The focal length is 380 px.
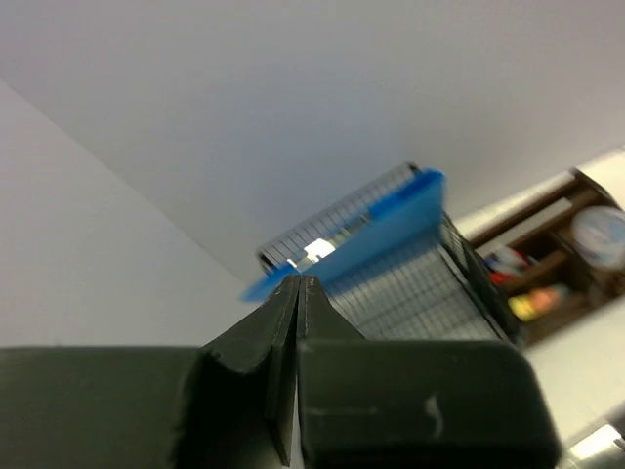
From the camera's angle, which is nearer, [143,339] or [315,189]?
[143,339]

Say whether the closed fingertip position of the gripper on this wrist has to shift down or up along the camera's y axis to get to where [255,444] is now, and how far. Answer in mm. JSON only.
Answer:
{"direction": "down", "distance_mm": 17}

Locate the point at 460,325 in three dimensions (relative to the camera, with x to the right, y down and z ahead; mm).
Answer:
(225, 134, 590)

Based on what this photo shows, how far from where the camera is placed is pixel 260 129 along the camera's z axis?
19.30 inches

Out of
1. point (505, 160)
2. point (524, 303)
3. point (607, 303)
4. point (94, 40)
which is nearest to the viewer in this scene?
point (94, 40)

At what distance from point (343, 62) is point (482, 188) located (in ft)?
1.15

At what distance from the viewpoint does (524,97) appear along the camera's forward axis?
528mm

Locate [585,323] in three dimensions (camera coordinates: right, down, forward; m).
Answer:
(0.375, 0.117, 0.523)

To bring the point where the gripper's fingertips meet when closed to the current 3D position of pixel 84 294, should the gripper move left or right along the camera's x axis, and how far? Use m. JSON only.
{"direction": "left", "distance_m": 0.215}

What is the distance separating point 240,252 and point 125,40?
357 millimetres

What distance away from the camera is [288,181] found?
1.846 ft

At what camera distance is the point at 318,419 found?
3.0 centimetres

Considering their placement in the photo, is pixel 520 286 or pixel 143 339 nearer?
pixel 143 339

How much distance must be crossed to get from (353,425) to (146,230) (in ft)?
1.70

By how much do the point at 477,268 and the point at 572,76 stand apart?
296mm

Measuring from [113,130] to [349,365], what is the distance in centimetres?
50.5

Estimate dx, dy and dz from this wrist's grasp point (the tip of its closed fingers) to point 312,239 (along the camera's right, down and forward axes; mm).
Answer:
(1, -16, 497)

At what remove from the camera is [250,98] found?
1.501ft

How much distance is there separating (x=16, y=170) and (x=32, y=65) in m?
0.12

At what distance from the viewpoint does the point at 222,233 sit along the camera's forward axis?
615mm

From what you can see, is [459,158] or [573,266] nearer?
[573,266]

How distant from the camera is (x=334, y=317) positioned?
0.10 metres

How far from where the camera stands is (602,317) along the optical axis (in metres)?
0.52

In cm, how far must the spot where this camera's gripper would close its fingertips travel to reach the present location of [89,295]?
30.6

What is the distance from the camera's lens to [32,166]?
36.5 centimetres

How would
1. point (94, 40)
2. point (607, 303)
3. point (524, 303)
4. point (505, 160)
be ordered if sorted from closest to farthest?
point (94, 40) → point (524, 303) → point (607, 303) → point (505, 160)

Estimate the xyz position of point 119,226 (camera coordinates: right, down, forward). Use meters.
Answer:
(-0.231, -0.016, 0.449)
